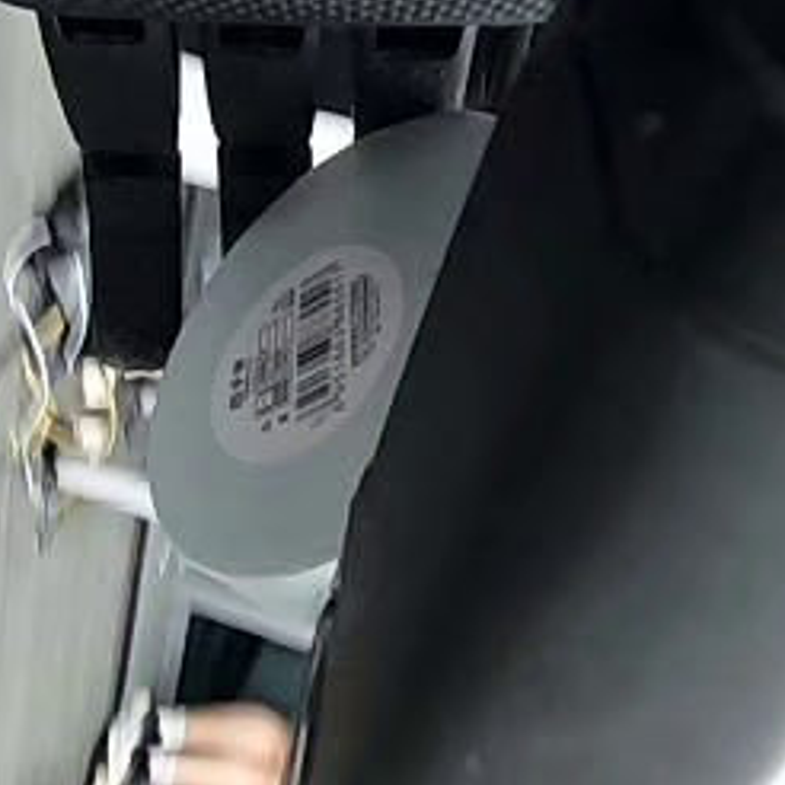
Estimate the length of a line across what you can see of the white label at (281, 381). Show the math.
Actual size ≈ 3.1 cm
Edges: (220, 443), (393, 269)
Size in the image = √((393 − 220)² + (443 − 269)²) = 245 px
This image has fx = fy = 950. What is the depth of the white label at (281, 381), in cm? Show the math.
Distance from the camera = focal length × actual size ÷ size in the image = 950 × 3.1 ÷ 245 = 12.0 cm
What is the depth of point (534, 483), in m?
0.04
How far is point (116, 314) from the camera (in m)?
0.16
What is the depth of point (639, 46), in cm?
4.3
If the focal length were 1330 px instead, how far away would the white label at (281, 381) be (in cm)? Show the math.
Distance from the camera = focal length × actual size ÷ size in the image = 1330 × 3.1 ÷ 245 = 16.8 cm
